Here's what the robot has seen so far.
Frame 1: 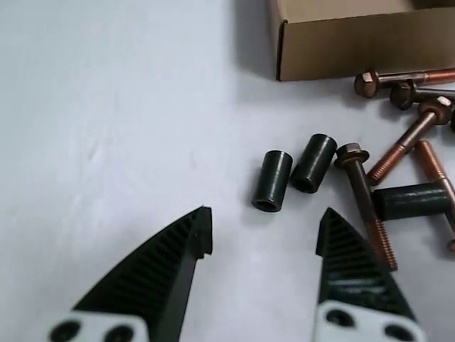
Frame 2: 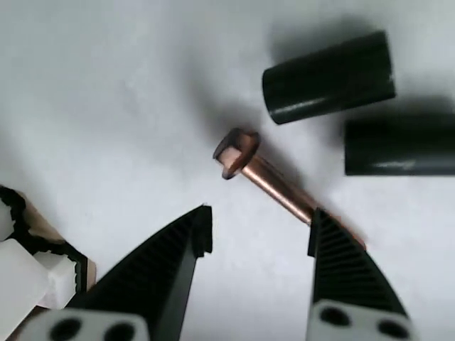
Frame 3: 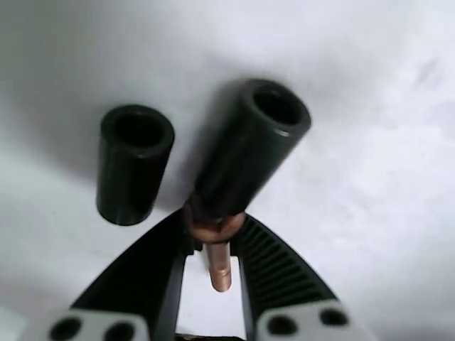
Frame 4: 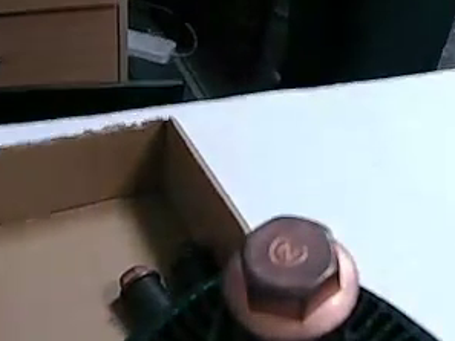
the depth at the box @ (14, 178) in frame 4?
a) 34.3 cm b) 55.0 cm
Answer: a
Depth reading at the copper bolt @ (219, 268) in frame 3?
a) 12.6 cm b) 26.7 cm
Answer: a
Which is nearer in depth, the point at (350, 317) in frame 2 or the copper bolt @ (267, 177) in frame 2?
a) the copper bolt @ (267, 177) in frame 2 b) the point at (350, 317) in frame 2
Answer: b
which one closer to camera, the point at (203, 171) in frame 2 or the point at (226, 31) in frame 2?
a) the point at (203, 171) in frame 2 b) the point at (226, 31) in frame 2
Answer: b
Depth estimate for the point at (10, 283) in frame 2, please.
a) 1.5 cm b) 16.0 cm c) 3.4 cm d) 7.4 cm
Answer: b
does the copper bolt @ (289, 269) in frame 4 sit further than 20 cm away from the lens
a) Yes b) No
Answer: b
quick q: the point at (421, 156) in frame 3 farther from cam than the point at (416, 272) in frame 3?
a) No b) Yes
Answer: a
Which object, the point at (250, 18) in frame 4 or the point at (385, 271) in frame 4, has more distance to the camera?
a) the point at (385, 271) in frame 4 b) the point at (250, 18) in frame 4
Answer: b
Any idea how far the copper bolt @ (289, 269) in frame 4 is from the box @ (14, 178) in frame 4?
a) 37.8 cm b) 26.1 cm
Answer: b
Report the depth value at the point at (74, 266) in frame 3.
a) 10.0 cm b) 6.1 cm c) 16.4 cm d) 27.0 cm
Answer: c
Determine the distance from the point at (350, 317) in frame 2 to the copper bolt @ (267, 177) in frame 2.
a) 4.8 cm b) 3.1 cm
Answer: a
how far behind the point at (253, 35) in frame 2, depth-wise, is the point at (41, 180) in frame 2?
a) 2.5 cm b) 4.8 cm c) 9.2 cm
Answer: c
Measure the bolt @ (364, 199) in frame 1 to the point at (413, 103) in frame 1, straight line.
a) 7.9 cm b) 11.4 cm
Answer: a
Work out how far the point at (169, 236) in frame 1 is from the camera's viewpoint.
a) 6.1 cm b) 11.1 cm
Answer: b
